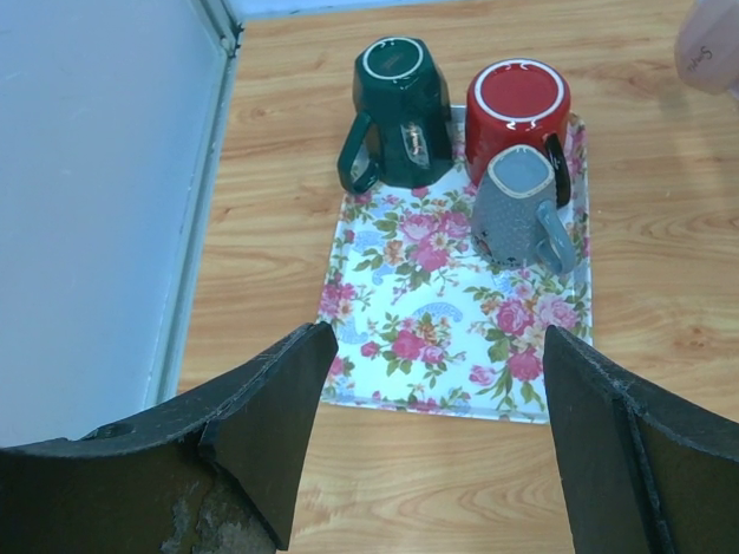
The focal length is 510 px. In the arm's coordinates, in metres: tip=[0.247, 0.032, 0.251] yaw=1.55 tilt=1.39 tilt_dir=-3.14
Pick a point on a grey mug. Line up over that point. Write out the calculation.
Grey mug: at (520, 232)
Where the gripper would land: (466, 462)
Gap right in the picture ~ 0.045 m
Gap up in the picture ~ 0.154 m
Picture right, in the arm's axes = (cos(yaw), sin(yaw)) = (cos(1.55), sin(1.55)) = (0.021, 1.000)
Picture up, in the arm's axes = (-sin(yaw), cos(yaw)) = (-1.000, 0.021)
Move = gap right * picture right + gap up * picture up = 0.045 * (0.021, 1.000) + 0.154 * (-1.000, 0.021) = (-0.153, 0.048) m
New position = tip + move = (0.247, 0.032) + (-0.153, 0.048) = (0.094, 0.080) m
Distance to move = sqrt((-0.153)**2 + 0.048**2) = 0.160 m
Lined up already (within 0.02 m)? 0.160 >= 0.02, so no
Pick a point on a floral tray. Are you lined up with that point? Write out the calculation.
Floral tray: at (439, 318)
Where the gripper would land: (466, 462)
Gap right in the picture ~ -0.019 m
Gap up in the picture ~ 0.110 m
Picture right, in the arm's axes = (cos(yaw), sin(yaw)) = (cos(1.55), sin(1.55)) = (0.021, 1.000)
Picture up, in the arm's axes = (-sin(yaw), cos(yaw)) = (-1.000, 0.021)
Move = gap right * picture right + gap up * picture up = -0.019 * (0.021, 1.000) + 0.110 * (-1.000, 0.021) = (-0.110, -0.017) m
New position = tip + move = (0.247, 0.032) + (-0.110, -0.017) = (0.137, 0.015) m
Distance to move = sqrt((-0.110)**2 + (-0.017)**2) = 0.111 m
Lined up (within 0.02 m)? 0.111 >= 0.02, so no
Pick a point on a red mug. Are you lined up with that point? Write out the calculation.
Red mug: at (520, 90)
Where the gripper would land: (466, 462)
Gap right in the picture ~ 0.052 m
Gap up in the picture ~ 0.264 m
Picture right, in the arm's axes = (cos(yaw), sin(yaw)) = (cos(1.55), sin(1.55)) = (0.021, 1.000)
Picture up, in the arm's axes = (-sin(yaw), cos(yaw)) = (-1.000, 0.021)
Move = gap right * picture right + gap up * picture up = 0.052 * (0.021, 1.000) + 0.264 * (-1.000, 0.021) = (-0.263, 0.058) m
New position = tip + move = (0.247, 0.032) + (-0.263, 0.058) = (-0.016, 0.090) m
Distance to move = sqrt((-0.263)**2 + 0.058**2) = 0.269 m
Lined up (within 0.02 m)? 0.269 >= 0.02, so no
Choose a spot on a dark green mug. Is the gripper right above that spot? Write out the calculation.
Dark green mug: at (397, 145)
Where the gripper would land: (466, 462)
Gap right in the picture ~ -0.051 m
Gap up in the picture ~ 0.242 m
Picture right, in the arm's axes = (cos(yaw), sin(yaw)) = (cos(1.55), sin(1.55)) = (0.021, 1.000)
Picture up, in the arm's axes = (-sin(yaw), cos(yaw)) = (-1.000, 0.021)
Move = gap right * picture right + gap up * picture up = -0.051 * (0.021, 1.000) + 0.242 * (-1.000, 0.021) = (-0.243, -0.046) m
New position = tip + move = (0.247, 0.032) + (-0.243, -0.046) = (0.004, -0.014) m
Distance to move = sqrt((-0.243)**2 + (-0.046)**2) = 0.247 m
Lined up (within 0.02 m)? 0.247 >= 0.02, so no
